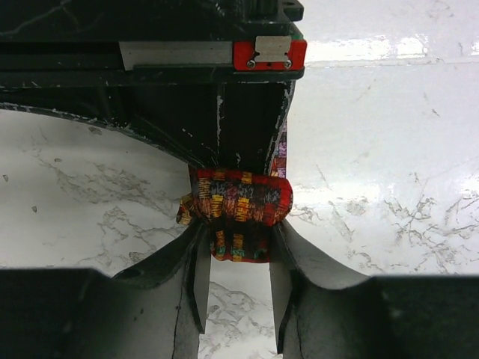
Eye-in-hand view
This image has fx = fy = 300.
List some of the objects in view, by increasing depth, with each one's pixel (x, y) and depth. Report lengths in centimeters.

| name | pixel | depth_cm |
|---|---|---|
| black plastic frame | [58, 21] | 6.6 |
| black plastic frame | [230, 126] | 11.3 |

